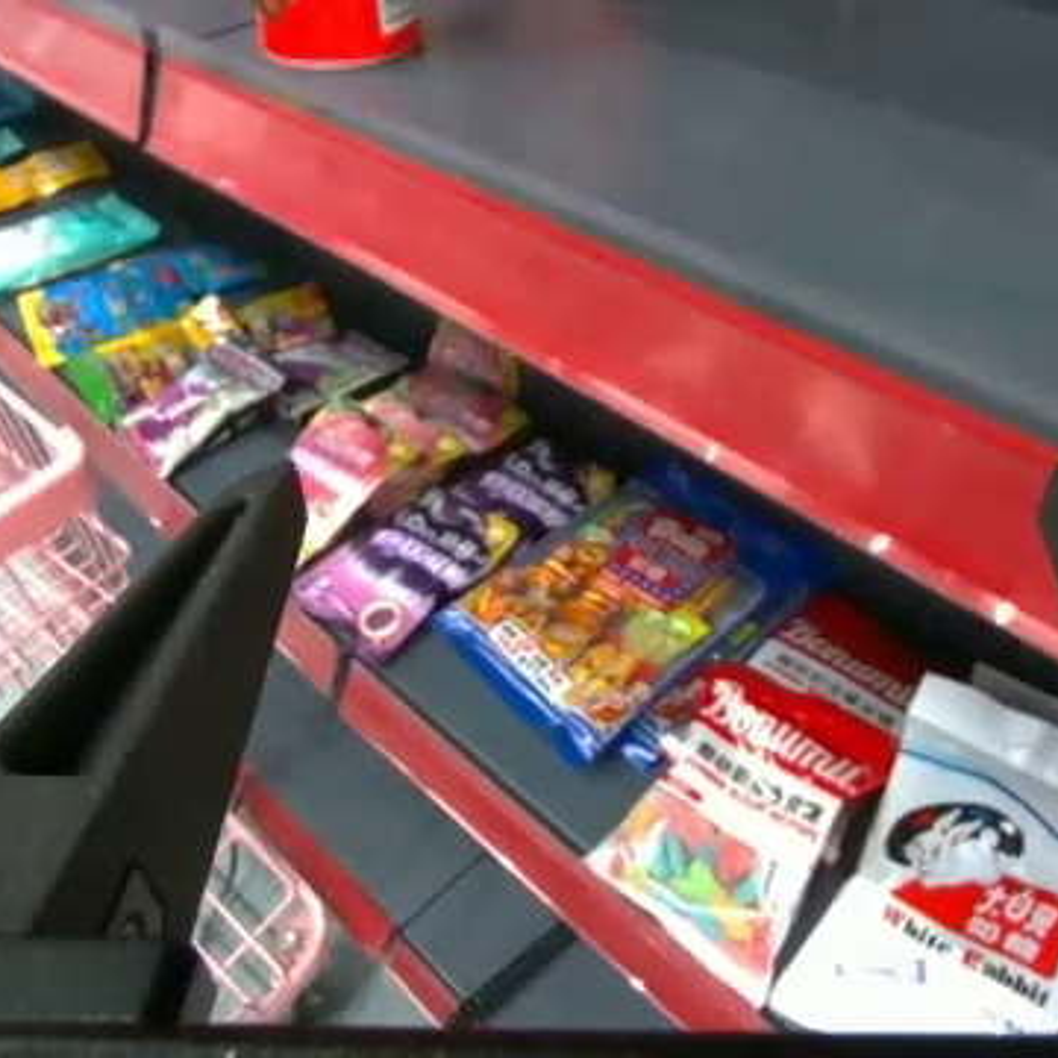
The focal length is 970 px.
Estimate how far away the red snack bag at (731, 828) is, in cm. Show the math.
Physical size ≈ 16.2 cm
Edge pixels: (674, 932), (806, 693)
Size in the image = √((806 - 674)² + (932 - 693)²) = 273 px
Depth = focal length · physical size / size in the image = 970 · 16.2 / 273 = 57.6 cm
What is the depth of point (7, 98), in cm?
139.4
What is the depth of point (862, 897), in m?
0.521
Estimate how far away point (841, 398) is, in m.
0.220
